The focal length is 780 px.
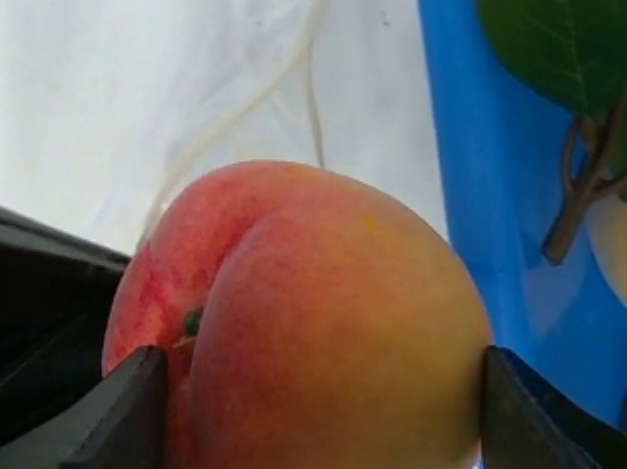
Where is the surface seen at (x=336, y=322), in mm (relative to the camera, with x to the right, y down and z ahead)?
(4, 14, 123)

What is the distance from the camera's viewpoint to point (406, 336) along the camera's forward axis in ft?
0.413

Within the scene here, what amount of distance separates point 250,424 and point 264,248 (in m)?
0.029

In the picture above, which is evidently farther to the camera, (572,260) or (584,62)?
(572,260)

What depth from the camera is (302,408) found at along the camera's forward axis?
0.394 feet

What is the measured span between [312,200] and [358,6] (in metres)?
0.222

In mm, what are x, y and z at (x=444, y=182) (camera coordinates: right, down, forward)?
(34, -13, 203)

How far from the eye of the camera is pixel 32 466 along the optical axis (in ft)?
0.292

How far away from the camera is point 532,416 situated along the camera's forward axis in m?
0.104

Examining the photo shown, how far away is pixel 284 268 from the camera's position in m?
0.128

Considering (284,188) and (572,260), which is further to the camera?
(572,260)

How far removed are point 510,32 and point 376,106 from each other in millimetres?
165

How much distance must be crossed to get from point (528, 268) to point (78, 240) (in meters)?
0.111

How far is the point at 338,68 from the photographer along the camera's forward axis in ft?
1.136

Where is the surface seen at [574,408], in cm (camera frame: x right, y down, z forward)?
(3.7, 2.5, 10.8)

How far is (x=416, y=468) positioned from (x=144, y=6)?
319 millimetres

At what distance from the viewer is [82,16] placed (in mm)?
407

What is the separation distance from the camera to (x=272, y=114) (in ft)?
1.187

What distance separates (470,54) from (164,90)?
8.81 inches

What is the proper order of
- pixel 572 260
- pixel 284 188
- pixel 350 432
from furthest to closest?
pixel 572 260
pixel 284 188
pixel 350 432

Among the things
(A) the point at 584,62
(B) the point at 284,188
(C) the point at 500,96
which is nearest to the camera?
(B) the point at 284,188

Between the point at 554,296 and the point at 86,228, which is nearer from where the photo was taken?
the point at 554,296

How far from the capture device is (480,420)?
5.26 inches
